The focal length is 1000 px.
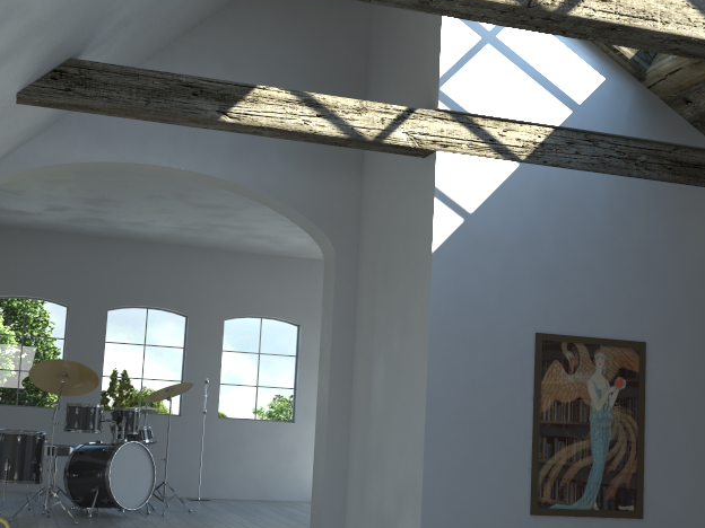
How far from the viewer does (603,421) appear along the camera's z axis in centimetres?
598

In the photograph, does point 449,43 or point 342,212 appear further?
point 342,212

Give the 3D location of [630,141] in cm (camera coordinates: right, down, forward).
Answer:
(171, -75, 631)

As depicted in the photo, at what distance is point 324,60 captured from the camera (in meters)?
7.08

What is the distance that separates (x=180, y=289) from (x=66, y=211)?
2.07 metres

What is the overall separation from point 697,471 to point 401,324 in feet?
6.53

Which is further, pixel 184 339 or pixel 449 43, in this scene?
pixel 184 339

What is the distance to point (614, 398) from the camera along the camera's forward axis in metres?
6.02

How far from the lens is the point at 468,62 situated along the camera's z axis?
600 cm

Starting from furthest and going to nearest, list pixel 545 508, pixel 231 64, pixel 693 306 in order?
pixel 231 64
pixel 693 306
pixel 545 508

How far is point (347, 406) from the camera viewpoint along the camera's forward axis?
6810 mm

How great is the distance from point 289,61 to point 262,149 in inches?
26.2

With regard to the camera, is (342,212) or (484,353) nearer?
(484,353)

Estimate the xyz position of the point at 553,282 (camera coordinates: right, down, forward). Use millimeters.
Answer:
(1178, 112, 5993)

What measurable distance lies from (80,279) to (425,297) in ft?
21.6

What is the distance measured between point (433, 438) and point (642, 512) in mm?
1394

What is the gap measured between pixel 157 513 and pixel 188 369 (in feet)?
8.12

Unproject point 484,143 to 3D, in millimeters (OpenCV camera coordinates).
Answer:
(770, -705, 5980)

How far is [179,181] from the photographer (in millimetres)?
8477

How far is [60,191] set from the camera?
29.8ft

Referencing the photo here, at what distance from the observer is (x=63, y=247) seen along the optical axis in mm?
11336

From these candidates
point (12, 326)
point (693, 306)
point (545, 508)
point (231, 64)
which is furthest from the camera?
point (12, 326)

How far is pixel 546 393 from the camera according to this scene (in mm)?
5882
